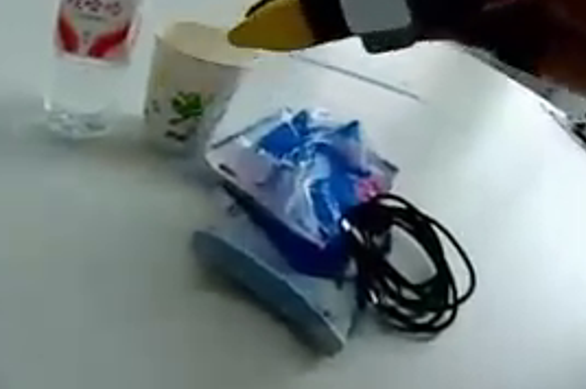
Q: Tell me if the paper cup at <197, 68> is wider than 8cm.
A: No.
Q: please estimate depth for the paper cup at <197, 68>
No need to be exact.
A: About 0.27m from the camera.
